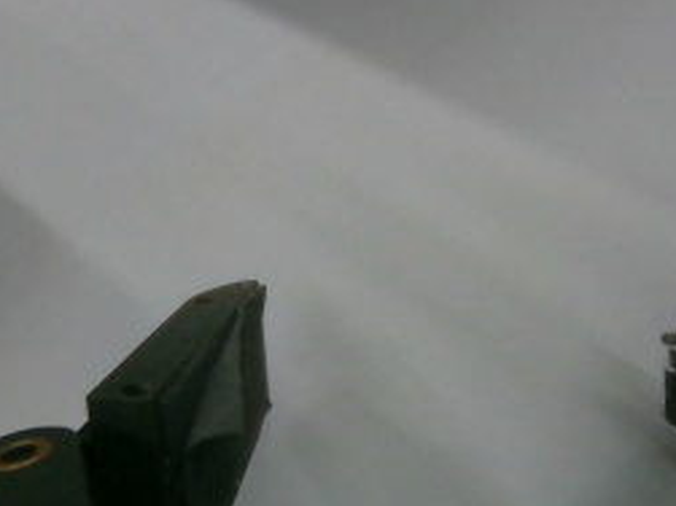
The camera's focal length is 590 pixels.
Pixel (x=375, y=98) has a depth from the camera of 6.2 in.
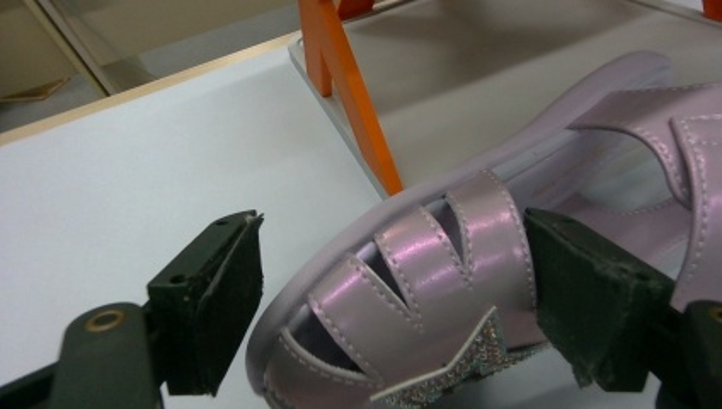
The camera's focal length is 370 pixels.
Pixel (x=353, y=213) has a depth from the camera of 7.5 in.
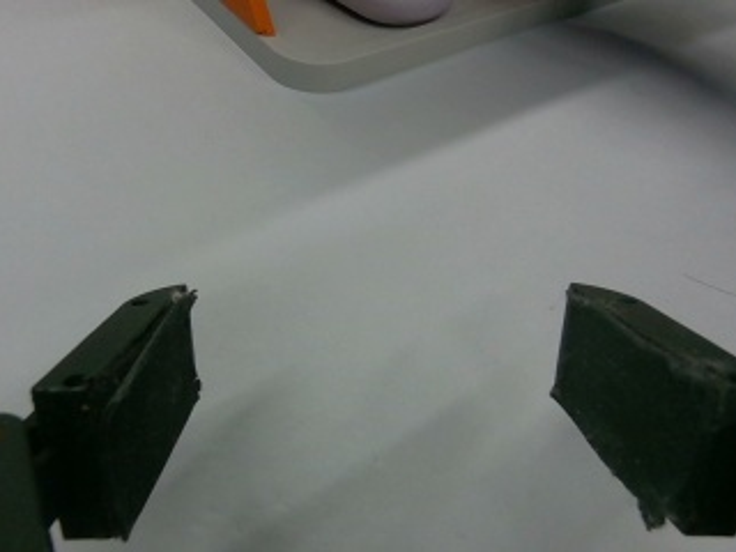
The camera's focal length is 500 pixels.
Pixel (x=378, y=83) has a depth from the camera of 8.1 in.
